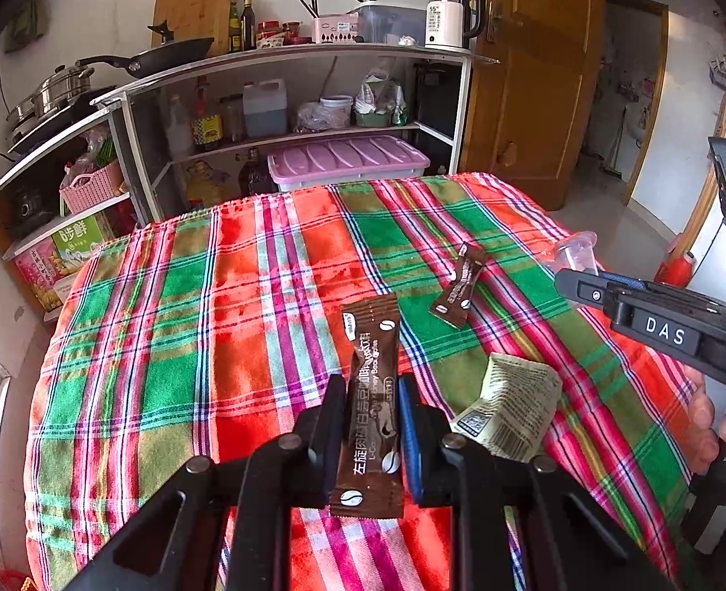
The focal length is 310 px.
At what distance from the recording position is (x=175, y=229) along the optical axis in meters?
0.283

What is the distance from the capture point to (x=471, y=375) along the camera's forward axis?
0.176m

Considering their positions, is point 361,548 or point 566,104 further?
point 566,104

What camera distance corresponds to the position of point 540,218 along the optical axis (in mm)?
321

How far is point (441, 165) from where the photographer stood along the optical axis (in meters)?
1.064

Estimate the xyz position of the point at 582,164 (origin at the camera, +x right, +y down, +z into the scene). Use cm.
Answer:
(213.7, -130.0, 221.7)

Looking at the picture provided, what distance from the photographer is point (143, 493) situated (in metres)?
0.109

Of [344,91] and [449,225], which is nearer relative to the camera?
[449,225]

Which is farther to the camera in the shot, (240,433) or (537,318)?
(537,318)

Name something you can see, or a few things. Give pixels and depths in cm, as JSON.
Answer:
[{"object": "pale green wrapper", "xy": [509, 416], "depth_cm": 14.0}, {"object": "brown coffee sachet", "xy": [369, 404], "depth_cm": 10.6}, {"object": "plaid tablecloth", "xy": [176, 318], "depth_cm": 20.4}]

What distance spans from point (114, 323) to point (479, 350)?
29.2 centimetres

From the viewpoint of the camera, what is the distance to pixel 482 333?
20.0cm

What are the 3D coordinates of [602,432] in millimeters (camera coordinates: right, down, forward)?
(157, 89, 139)

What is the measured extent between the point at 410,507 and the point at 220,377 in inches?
5.20

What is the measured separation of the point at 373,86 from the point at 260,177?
0.546m

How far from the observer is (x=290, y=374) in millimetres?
175

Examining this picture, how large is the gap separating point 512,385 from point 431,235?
172mm

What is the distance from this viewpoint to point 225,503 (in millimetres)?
60
